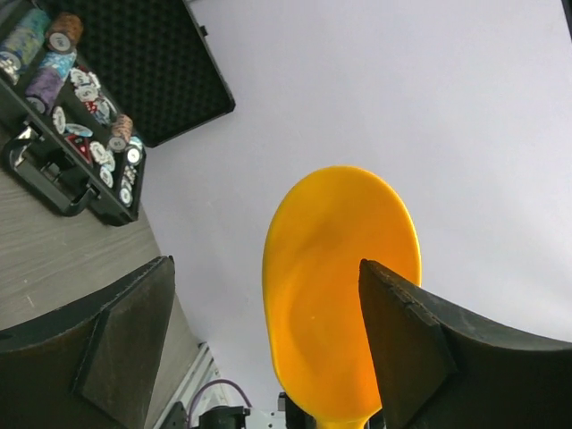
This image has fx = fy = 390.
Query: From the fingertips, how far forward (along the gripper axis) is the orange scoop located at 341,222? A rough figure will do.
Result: Approx. 0.02 m
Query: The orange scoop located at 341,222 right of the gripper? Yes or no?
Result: Yes
